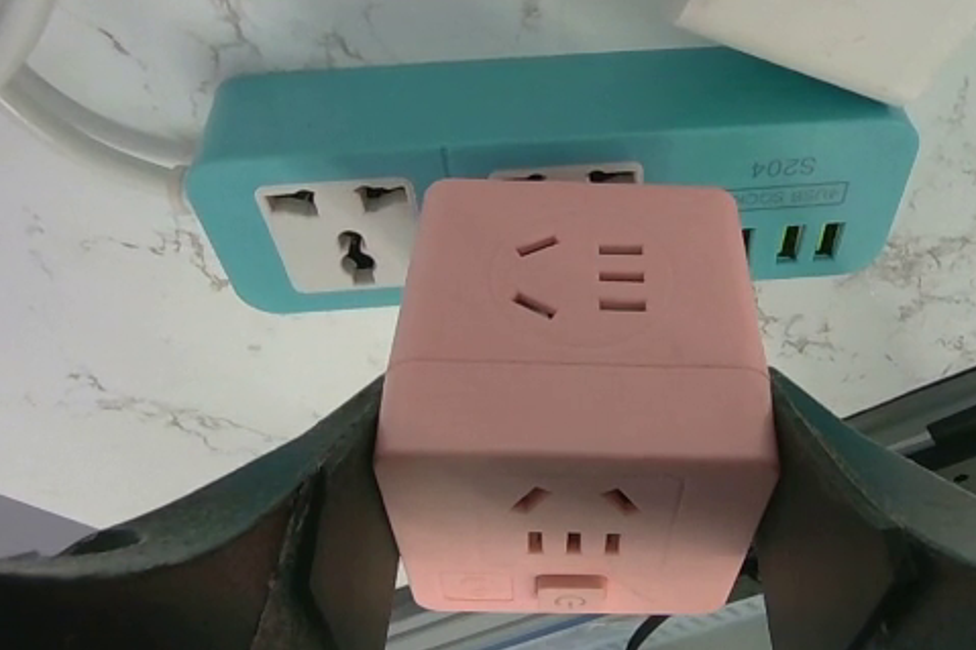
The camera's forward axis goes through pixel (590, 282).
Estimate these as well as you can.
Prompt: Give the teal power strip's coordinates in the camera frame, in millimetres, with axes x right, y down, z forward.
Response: -58, -24, 166

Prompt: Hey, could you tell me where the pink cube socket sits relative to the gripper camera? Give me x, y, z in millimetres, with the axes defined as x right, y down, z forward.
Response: -2, 23, 111

